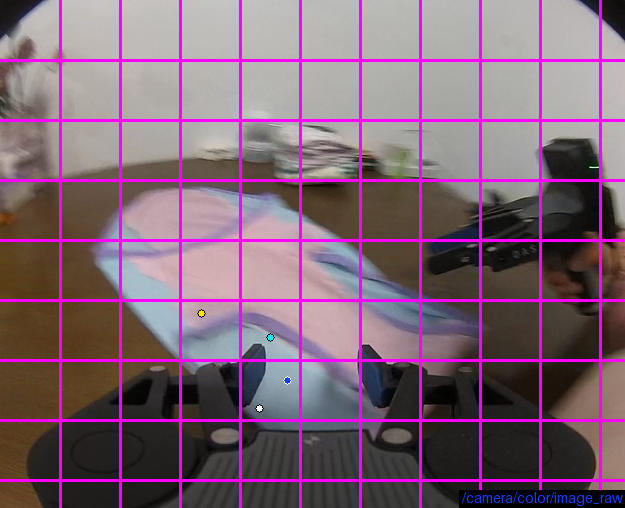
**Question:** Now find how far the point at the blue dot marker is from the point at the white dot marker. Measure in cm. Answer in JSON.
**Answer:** {"value_cm": 3.3}

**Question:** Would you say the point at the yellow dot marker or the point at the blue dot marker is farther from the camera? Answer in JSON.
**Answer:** {"value": "point at the yellow dot marker"}

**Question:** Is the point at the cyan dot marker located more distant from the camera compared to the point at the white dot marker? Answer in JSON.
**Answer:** {"value": true}

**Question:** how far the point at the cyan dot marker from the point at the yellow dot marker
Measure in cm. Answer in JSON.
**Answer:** {"value_cm": 6.9}

